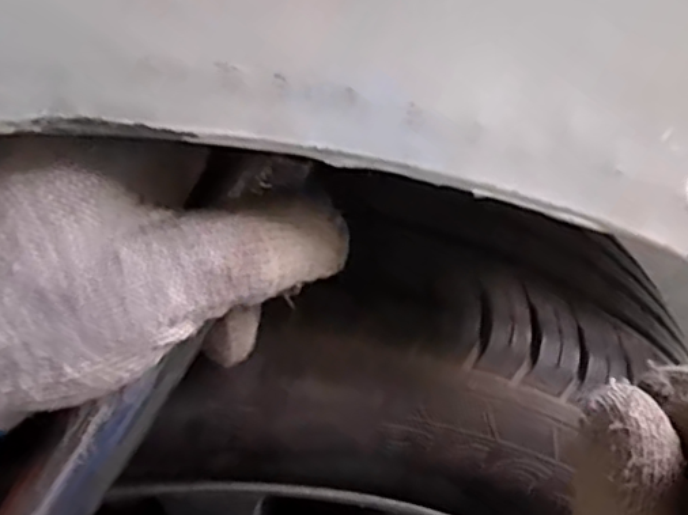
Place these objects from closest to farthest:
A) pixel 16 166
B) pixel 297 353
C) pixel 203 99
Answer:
1. pixel 203 99
2. pixel 16 166
3. pixel 297 353

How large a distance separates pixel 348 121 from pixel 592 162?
65 mm

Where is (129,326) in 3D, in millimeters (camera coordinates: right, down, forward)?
(-55, 19, 209)

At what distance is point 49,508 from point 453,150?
172 mm

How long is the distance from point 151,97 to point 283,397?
128mm

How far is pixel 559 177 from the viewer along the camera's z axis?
0.200 m

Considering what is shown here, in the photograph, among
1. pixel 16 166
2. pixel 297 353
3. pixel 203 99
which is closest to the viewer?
pixel 203 99

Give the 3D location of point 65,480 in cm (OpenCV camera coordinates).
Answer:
(-8.7, 7.2, 25.1)

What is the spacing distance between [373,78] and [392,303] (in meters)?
0.115

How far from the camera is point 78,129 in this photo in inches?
7.75

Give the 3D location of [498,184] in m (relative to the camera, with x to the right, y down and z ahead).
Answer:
(0.041, -0.019, 0.200)

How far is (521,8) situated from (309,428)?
6.82 inches

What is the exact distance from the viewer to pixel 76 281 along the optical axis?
206 mm

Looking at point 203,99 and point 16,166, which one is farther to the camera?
point 16,166

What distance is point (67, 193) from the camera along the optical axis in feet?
0.685

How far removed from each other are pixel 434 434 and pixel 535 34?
168 millimetres

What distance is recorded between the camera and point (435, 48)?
18.0 centimetres

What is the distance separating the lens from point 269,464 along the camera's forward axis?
0.305 meters

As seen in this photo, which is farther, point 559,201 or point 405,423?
point 405,423

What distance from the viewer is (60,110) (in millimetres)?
192

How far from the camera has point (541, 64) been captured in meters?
0.180

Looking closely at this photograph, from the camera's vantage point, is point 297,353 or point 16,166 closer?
point 16,166

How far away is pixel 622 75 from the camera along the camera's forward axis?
0.185 metres
